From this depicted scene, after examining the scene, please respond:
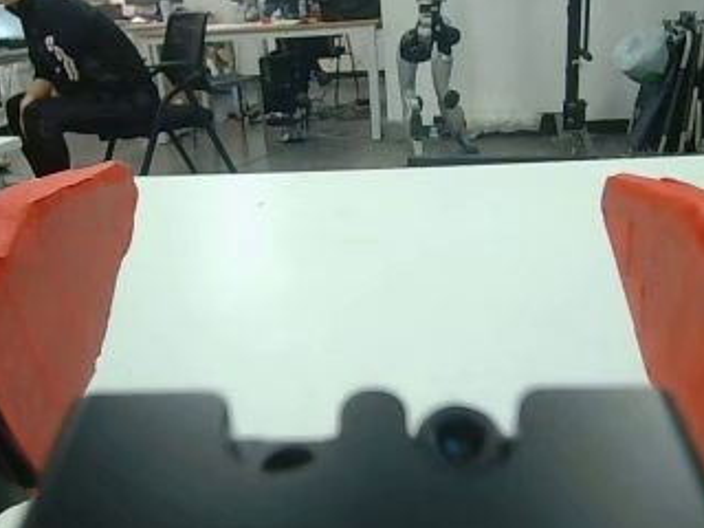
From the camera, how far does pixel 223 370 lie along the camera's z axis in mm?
332

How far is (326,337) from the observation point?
354mm

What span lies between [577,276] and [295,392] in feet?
0.632

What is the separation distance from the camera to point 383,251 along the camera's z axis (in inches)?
18.10

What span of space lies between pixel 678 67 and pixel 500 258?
6.922 feet

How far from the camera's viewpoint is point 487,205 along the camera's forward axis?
53.0 centimetres

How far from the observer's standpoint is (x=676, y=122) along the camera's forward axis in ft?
7.471

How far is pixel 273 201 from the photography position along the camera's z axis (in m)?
0.586

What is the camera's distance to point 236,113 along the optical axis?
380.7 centimetres

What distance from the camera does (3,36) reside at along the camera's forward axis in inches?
124.79

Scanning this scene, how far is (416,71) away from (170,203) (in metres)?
2.696

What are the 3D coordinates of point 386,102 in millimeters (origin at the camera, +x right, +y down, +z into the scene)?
(192, -908, 3683)

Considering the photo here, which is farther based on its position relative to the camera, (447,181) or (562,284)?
(447,181)

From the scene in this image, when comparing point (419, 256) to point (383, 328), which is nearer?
point (383, 328)

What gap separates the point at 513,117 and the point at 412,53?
61.0 cm

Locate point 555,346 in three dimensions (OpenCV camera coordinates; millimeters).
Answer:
(101, 41, 326)

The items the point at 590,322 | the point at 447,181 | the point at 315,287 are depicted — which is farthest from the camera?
the point at 447,181

